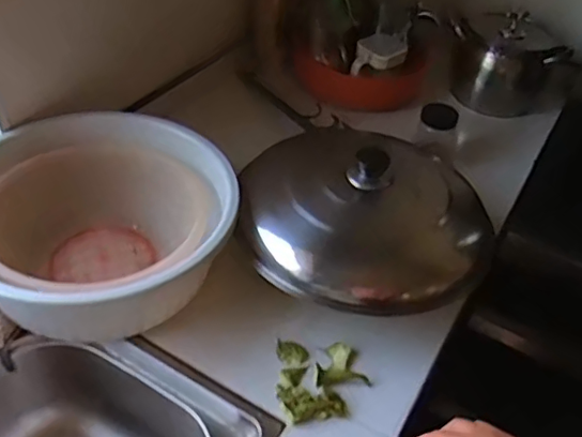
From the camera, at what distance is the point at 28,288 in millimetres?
629

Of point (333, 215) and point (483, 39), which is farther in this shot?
point (483, 39)

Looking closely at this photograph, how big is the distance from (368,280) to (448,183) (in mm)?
179

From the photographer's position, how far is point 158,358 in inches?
27.36

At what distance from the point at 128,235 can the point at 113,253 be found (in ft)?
0.13

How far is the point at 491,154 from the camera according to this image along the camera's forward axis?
121.1 centimetres

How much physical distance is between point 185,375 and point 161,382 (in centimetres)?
3.2

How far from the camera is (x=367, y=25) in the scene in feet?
3.70

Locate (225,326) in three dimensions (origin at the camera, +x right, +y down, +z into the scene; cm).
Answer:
(-7.9, 12.9, 72.6)

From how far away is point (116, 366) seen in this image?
0.71m

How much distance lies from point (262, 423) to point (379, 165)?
0.33 metres

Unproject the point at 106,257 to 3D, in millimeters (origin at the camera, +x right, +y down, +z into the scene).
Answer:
(-234, 50, 774)

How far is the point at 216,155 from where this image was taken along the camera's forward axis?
757 mm

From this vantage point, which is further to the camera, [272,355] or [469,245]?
[469,245]

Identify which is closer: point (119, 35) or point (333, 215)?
point (333, 215)

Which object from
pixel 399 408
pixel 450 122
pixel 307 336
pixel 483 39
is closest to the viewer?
pixel 399 408

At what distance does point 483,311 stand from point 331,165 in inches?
14.64

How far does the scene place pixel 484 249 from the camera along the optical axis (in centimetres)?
77.8

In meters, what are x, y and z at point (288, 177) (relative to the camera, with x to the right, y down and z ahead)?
(-0.003, -0.051, 0.747)

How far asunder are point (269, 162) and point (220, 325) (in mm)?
216

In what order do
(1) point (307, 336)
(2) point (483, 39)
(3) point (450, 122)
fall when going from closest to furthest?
(1) point (307, 336) < (3) point (450, 122) < (2) point (483, 39)

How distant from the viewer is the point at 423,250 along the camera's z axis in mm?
767

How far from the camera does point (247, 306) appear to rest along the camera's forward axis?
0.75 m
